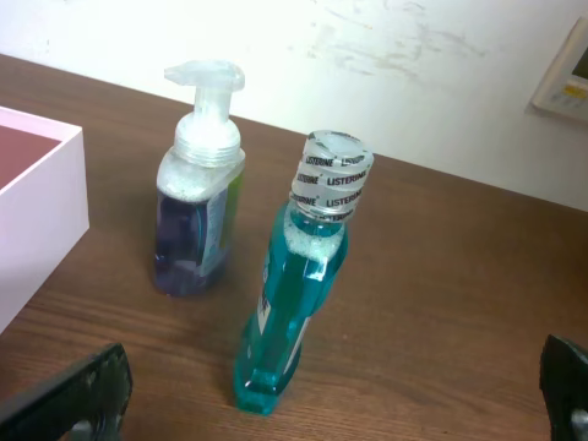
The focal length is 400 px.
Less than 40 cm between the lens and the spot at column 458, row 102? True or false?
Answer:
False.
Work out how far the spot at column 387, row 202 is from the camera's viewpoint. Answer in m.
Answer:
It's about 0.511 m away.
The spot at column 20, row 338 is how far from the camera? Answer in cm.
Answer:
About 25.7 cm from the camera.
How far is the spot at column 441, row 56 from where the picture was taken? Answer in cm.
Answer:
Roughly 53.8 cm.
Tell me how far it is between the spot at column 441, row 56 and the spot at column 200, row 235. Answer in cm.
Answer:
Somewhere around 44.4 cm.
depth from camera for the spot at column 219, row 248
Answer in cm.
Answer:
It's about 30.9 cm away.
